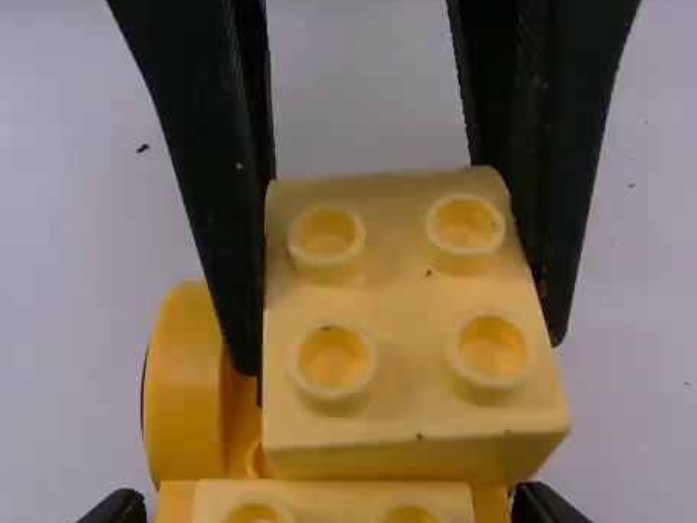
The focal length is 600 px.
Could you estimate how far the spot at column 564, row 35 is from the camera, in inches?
2.5 in.
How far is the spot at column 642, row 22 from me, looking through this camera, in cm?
20.6 cm.
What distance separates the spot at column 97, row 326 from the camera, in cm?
12.7 cm.
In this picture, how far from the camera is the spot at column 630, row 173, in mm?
159 mm.
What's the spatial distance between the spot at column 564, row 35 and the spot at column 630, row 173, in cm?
10.9 cm.
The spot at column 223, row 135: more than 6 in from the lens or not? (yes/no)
No.
